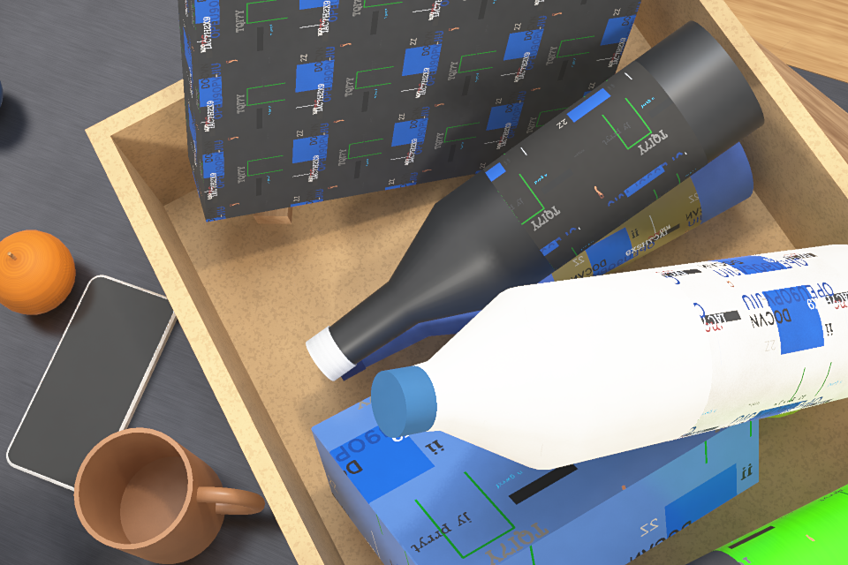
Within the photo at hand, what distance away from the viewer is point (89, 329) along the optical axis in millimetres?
861

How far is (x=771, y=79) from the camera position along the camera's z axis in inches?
29.60

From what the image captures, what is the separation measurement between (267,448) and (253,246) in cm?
20.8

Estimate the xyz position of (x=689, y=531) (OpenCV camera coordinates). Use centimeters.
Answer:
(17.2, 16.1, 77.9)

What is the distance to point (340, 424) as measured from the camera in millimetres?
723

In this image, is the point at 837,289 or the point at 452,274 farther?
the point at 452,274

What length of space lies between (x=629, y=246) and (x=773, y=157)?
11.2 cm

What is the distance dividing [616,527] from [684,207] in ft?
0.767

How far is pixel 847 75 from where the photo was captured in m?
1.847

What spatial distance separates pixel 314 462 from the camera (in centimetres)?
81.8

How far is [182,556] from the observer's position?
2.602 feet

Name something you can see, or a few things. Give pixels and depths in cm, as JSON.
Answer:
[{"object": "bottle", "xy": [557, 192], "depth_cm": 69.2}]

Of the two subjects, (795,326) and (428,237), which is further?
(428,237)

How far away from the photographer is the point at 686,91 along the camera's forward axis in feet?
2.241

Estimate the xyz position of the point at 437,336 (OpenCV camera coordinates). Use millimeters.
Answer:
(10, 38, 839)

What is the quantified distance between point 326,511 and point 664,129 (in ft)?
1.104

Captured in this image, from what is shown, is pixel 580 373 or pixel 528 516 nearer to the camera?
pixel 580 373

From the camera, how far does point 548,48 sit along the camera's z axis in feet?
2.469
